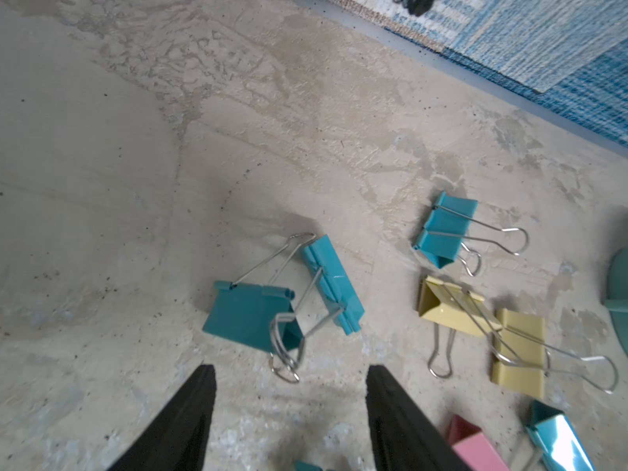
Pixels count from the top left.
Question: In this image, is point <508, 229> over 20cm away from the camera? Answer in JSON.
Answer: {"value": true}

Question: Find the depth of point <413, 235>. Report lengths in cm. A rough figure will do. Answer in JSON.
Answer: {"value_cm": 20}

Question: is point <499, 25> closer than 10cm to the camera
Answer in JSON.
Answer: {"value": false}

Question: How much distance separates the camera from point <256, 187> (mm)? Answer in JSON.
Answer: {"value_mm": 164}

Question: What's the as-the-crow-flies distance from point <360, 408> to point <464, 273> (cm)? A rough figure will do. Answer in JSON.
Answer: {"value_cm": 12}

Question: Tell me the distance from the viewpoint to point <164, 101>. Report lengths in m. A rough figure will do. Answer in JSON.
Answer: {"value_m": 0.15}

